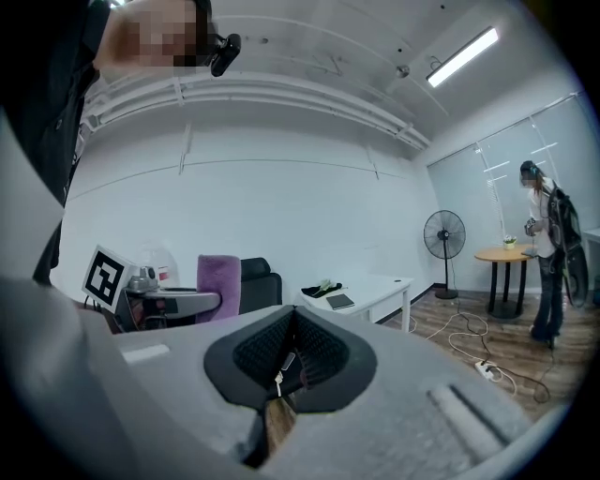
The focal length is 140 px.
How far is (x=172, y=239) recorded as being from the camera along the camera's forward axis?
3.465 feet

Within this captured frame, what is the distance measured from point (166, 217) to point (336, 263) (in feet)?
5.82

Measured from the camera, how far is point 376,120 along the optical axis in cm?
143.8

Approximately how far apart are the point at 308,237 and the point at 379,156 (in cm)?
189.9

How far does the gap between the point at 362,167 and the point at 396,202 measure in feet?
2.51

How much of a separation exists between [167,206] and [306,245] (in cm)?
143.0

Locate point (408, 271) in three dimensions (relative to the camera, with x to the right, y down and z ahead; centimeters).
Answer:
(171.0, 50.5, 181.0)

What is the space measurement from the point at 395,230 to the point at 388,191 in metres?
0.59

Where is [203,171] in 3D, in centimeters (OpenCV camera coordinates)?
(-93.4, -68.0, 120.1)

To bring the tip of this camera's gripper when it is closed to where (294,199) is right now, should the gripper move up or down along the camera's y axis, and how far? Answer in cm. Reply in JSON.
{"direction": "up", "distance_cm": 45.9}

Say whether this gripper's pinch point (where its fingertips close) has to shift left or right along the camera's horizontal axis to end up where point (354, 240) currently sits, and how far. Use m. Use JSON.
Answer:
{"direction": "right", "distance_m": 0.686}

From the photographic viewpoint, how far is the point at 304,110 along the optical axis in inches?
65.16

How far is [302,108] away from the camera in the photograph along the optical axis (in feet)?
5.42

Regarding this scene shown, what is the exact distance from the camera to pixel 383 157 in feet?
6.49

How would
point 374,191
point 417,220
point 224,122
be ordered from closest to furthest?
point 224,122 → point 374,191 → point 417,220

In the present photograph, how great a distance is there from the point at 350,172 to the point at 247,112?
1.56 m

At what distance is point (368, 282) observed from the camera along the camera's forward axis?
124.5 centimetres

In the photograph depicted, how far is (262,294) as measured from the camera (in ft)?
3.77

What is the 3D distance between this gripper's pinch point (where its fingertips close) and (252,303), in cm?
115.9

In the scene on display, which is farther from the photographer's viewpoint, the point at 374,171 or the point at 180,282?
the point at 374,171

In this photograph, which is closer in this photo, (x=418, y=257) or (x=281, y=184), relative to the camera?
(x=281, y=184)

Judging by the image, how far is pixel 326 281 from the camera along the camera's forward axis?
1.30 metres

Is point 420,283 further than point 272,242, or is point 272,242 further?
point 420,283

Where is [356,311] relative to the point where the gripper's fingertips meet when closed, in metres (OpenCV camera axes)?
(0.379, 0.401, 0.675)

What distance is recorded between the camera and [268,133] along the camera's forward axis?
1448 mm

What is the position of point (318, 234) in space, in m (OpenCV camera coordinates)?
(0.225, -0.038, 1.457)

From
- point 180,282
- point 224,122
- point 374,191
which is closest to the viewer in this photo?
point 180,282
